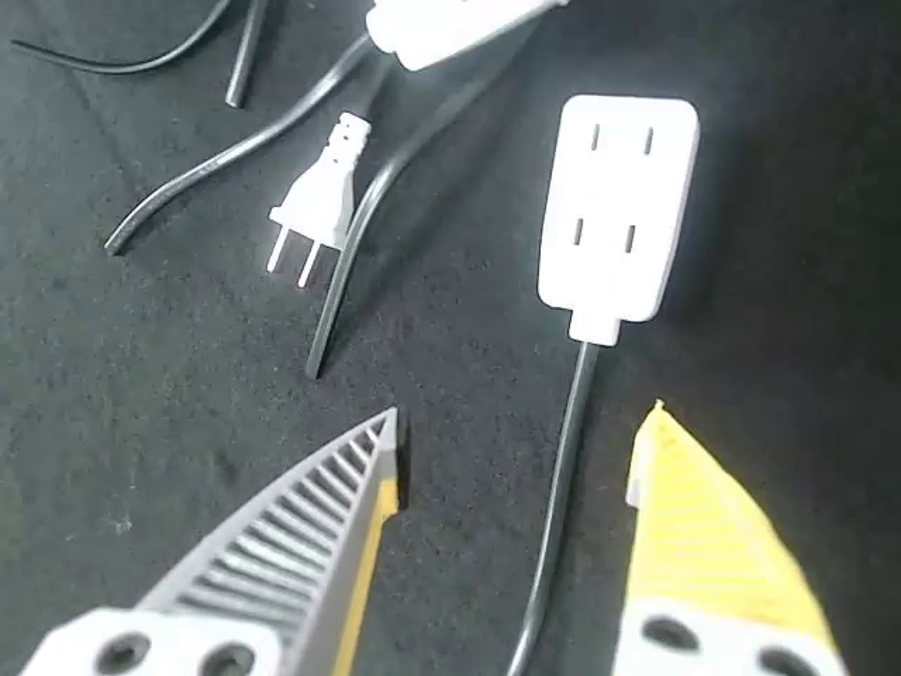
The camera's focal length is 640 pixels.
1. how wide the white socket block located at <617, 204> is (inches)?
1.2 inches
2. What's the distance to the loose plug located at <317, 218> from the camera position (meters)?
0.189 meters
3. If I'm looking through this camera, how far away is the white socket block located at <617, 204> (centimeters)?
15.0 centimeters
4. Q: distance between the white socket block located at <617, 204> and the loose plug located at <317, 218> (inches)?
3.4 inches
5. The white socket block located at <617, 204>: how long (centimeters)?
5.8 centimeters
